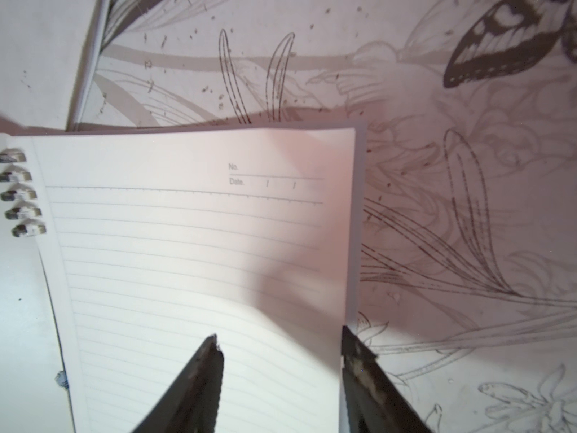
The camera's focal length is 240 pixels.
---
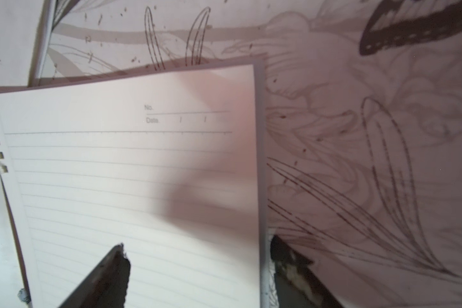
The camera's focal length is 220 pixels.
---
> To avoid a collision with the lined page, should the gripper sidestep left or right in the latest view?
right
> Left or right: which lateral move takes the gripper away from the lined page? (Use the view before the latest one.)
right
